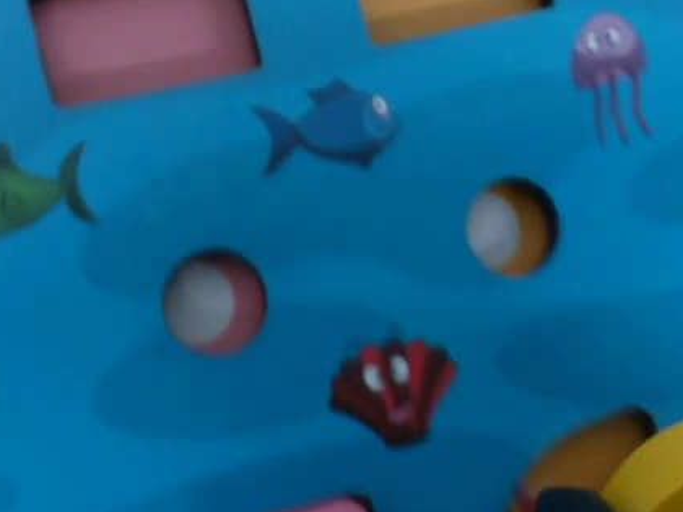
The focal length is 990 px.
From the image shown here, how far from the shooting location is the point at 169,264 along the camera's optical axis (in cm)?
12.4

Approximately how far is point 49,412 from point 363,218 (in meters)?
0.05

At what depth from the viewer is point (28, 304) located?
12.0cm

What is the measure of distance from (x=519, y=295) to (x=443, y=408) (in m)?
0.02

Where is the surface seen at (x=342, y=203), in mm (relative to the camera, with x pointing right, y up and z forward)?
(0, 7, 129)

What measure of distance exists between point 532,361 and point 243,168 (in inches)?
1.81

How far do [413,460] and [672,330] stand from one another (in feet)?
0.13

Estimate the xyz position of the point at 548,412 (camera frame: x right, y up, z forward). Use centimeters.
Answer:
(2.8, -2.1, 13.2)

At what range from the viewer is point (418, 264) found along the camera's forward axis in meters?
0.13

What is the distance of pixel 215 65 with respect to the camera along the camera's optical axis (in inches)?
5.16

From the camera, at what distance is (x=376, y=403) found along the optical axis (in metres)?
0.13

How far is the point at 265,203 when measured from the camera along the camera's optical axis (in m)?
0.13

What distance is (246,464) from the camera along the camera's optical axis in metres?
0.12

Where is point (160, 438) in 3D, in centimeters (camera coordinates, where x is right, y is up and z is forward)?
(-2.2, -2.3, 12.1)

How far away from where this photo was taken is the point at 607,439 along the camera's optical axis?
133 mm

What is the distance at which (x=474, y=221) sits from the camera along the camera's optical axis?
0.13 metres

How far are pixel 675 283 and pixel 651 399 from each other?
0.02 m

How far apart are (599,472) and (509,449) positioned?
0.01m
